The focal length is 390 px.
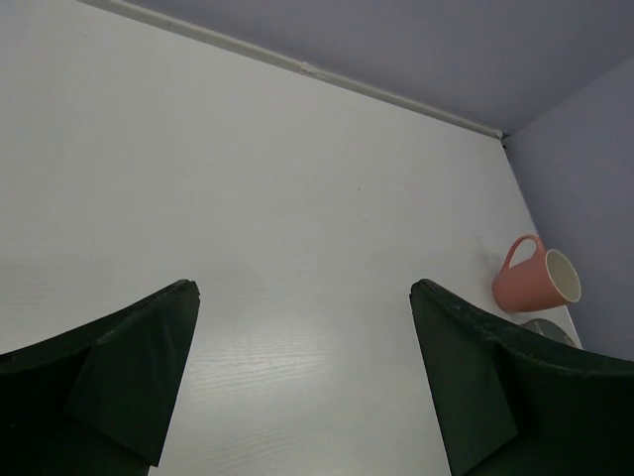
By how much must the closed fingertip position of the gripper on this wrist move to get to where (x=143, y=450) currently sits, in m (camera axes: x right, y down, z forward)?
(-0.042, 0.040, -0.045)

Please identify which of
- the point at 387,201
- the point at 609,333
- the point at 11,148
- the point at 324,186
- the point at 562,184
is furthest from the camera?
the point at 562,184

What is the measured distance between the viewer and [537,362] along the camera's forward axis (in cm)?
6.9

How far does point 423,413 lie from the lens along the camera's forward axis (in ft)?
1.496

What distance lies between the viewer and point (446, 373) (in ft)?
0.367

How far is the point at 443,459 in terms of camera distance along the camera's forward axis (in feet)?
1.462

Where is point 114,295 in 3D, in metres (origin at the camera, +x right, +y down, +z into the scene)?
(-0.177, 0.044, 0.332)

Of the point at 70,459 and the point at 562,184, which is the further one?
the point at 562,184

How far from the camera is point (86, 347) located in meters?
0.084

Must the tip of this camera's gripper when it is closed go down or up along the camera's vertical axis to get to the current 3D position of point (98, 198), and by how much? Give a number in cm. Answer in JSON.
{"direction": "up", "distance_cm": 5.8}

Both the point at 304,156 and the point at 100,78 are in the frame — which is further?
the point at 304,156

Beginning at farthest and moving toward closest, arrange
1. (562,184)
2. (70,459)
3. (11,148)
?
1. (562,184)
2. (11,148)
3. (70,459)

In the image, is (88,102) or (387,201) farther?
(387,201)

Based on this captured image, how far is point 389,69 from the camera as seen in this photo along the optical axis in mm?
667

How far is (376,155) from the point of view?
60.6 cm

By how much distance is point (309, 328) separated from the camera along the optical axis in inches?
16.54

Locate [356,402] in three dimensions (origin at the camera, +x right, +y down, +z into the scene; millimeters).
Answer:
(39, 170, 414)

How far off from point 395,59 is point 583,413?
686 mm

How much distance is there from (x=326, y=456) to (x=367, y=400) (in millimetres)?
75

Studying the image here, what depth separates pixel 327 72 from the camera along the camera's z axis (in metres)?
0.638

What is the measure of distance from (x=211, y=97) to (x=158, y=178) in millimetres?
147

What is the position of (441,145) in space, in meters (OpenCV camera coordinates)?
(0.227, -0.183, 0.720)

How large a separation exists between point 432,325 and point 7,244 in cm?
34.0

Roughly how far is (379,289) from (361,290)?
0.032 meters

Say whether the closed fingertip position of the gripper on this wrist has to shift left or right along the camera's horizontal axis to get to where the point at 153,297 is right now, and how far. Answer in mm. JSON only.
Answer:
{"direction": "left", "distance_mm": 48}

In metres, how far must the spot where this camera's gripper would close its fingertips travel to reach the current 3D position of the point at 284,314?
0.269

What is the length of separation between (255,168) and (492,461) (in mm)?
425
